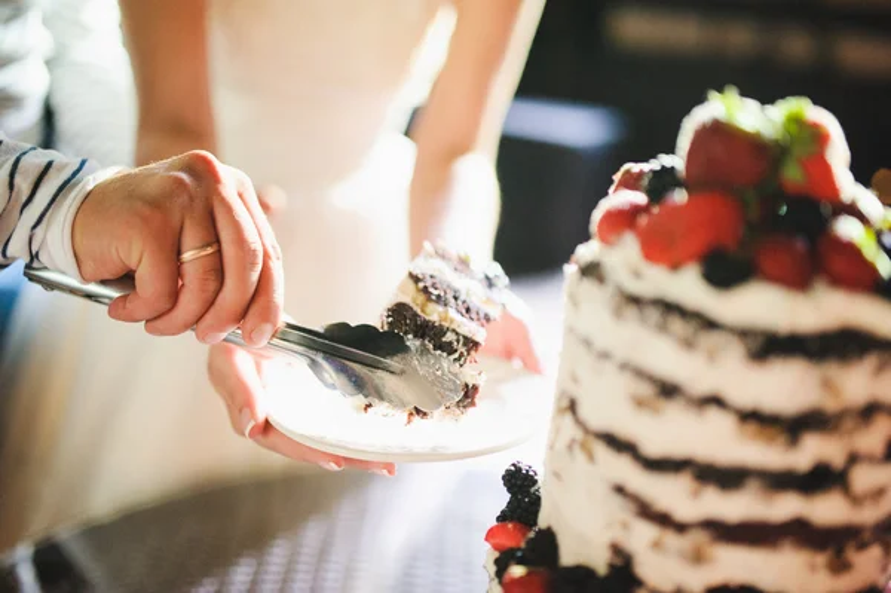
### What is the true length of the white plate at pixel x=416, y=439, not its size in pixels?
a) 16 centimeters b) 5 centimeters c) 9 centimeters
a)

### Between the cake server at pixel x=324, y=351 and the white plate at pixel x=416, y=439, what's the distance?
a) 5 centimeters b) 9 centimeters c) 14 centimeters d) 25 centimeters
b)

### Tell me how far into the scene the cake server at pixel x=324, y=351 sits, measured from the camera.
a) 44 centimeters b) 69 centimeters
b)

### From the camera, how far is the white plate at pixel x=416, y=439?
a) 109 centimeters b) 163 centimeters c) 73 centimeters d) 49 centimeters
c)

